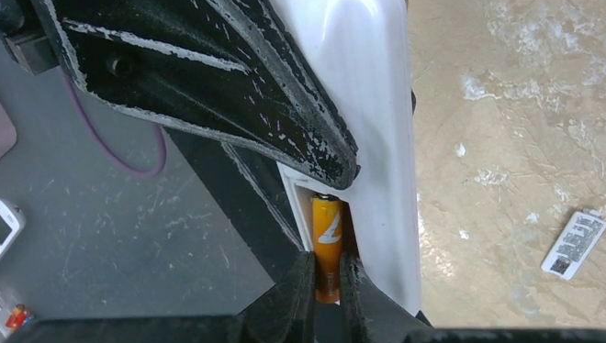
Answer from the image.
Prompt: Depth estimate for the spot at column 0, row 61, please. Roughly is fine.
Response: ~470 mm

Prompt: How far off is the spot at column 441, row 300 from whoever took this picture? Roughly is fine.
Response: ~337 mm

Prompt: The spot at column 361, row 209 — depth? Roughly is fine.
Response: ~113 mm

